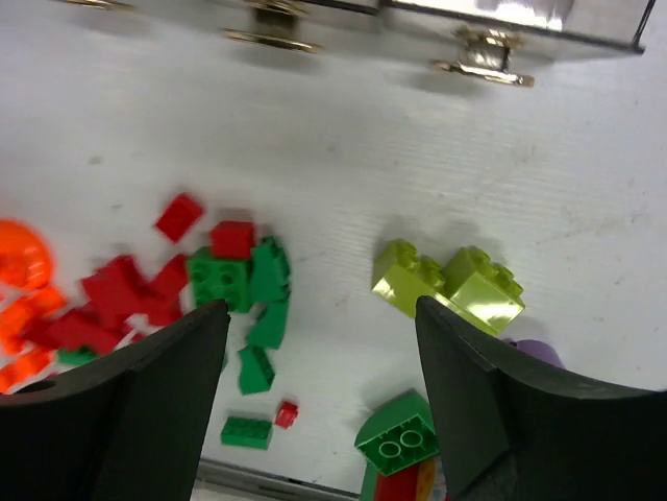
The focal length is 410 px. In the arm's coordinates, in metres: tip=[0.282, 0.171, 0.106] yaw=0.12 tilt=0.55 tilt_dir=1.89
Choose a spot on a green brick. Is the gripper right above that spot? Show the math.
Green brick: at (397, 438)
Spot straight below the gripper: (343, 241)
Offset right in the image ≈ 0.034 m
Offset up in the image ≈ -0.121 m
Image right, in the arm's axes = (cos(yaw), sin(yaw)) = (cos(0.12), sin(0.12)) = (0.993, 0.120)
Image up, in the arm's axes = (-sin(yaw), cos(yaw)) = (-0.120, 0.993)
Move = offset right · image right + offset up · image up = 0.034 · (0.993, 0.120) + (-0.121) · (-0.120, 0.993) = (0.048, -0.116) m
Target = tip + move = (0.282, 0.171) + (0.048, -0.116) = (0.330, 0.055) m
Distance to move = √(0.048² + (-0.116)²) = 0.126 m
Lined up (within 0.02 m)? 0.126 ≥ 0.02, so no
